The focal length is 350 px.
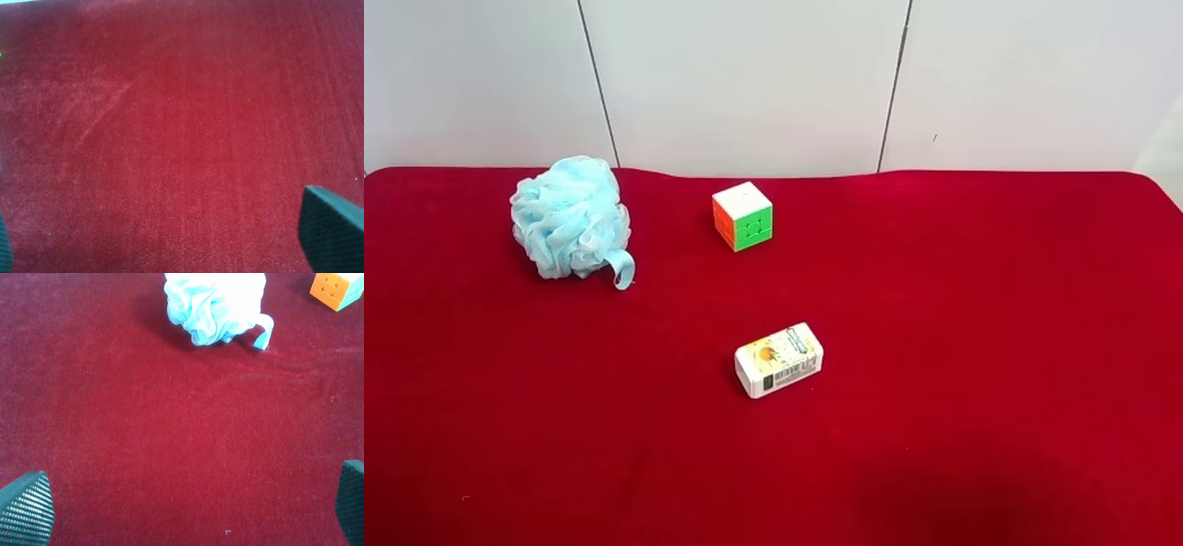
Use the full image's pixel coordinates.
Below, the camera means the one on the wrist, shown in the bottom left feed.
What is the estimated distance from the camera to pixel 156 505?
0.367 meters

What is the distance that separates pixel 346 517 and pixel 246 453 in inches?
11.45

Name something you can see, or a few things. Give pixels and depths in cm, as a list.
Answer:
- pouf (215, 304): 44.7 cm

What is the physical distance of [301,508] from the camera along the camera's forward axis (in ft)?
1.210

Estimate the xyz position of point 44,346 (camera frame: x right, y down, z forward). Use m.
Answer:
(-0.196, -0.089, 0.491)

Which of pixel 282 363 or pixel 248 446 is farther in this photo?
pixel 282 363

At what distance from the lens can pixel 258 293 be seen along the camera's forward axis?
0.461 m

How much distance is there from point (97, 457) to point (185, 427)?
10.8 centimetres

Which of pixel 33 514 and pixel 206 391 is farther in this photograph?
pixel 206 391

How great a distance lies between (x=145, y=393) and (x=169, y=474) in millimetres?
117

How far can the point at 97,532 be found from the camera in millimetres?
351

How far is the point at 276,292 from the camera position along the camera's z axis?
1.864 ft

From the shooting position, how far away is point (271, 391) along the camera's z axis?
455mm

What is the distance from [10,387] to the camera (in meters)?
0.449

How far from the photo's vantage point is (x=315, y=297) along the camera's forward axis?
22.31 inches

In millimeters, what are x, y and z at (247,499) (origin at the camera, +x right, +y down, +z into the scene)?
(68, 96, 372)

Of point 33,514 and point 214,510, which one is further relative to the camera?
point 214,510

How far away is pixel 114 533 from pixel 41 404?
0.623 feet
